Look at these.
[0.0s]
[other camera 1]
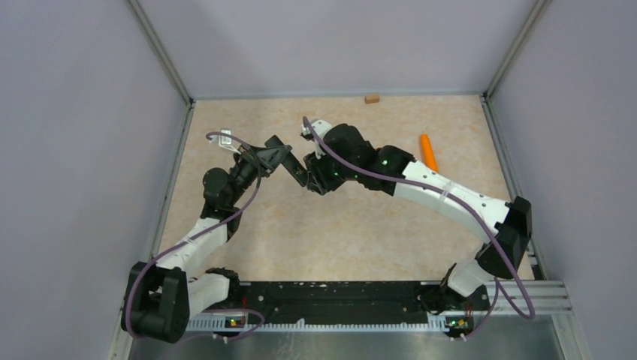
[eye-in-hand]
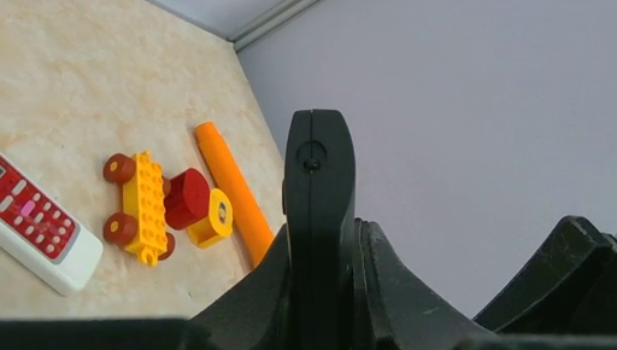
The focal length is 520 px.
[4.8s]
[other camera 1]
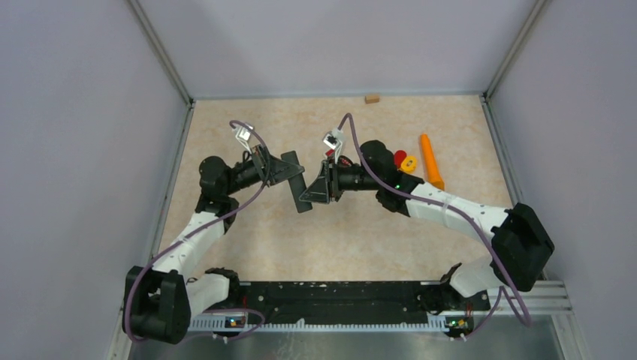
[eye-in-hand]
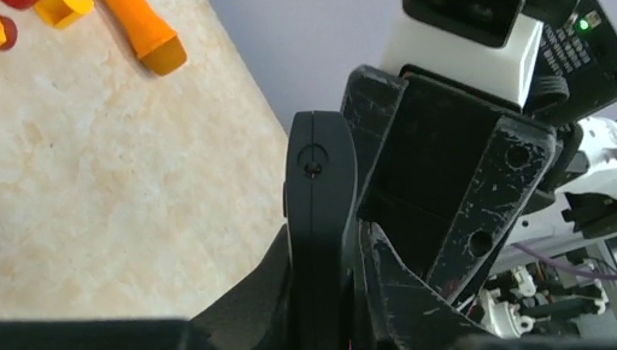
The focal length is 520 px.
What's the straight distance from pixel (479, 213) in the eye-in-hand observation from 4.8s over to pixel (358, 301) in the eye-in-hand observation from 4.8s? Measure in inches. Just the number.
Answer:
4.0
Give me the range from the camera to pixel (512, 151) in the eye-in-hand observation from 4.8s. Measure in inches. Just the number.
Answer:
7.2
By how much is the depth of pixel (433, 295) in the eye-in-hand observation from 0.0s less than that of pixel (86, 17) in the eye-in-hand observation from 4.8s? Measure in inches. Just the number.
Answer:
16.5
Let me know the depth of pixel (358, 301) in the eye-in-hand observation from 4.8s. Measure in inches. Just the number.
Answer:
4.2
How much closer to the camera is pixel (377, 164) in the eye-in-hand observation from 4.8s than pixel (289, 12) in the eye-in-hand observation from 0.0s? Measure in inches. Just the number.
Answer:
29.1
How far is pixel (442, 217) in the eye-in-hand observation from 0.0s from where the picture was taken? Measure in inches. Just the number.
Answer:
33.3
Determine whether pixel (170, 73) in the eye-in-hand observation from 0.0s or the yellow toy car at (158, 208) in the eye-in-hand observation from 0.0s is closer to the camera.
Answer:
yellow toy car at (158, 208) in the eye-in-hand observation from 0.0s
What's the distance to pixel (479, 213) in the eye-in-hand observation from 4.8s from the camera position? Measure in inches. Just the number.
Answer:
7.6
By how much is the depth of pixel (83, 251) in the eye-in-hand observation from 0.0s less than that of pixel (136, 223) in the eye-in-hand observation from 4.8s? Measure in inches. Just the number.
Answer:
2.9
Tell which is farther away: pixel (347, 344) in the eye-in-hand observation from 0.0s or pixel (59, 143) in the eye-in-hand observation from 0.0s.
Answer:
pixel (59, 143) in the eye-in-hand observation from 0.0s
